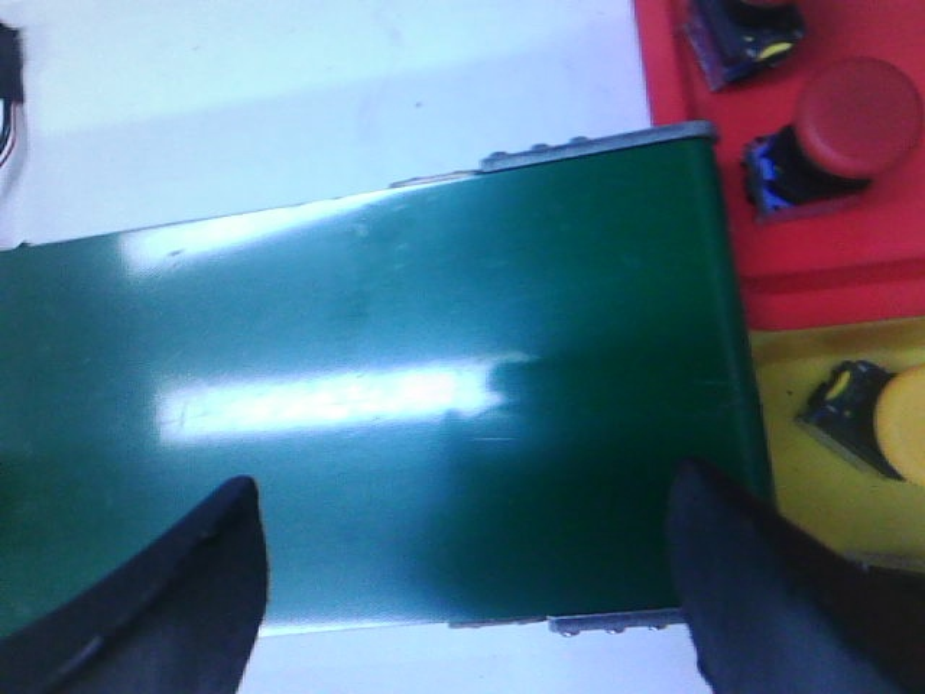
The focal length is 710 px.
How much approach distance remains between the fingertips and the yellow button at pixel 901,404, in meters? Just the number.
0.096

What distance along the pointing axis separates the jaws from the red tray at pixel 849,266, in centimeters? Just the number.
18.2

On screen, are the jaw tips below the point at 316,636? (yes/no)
No.

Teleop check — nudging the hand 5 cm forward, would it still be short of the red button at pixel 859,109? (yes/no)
Yes.

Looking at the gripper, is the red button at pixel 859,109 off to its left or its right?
right

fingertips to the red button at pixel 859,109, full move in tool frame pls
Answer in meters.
right 0.119, up 0.057, forward 0.132

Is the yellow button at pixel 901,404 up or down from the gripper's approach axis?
down

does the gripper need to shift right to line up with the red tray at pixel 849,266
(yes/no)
Yes.

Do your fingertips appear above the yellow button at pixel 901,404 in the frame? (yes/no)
No.

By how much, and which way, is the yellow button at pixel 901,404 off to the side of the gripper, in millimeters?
right 128

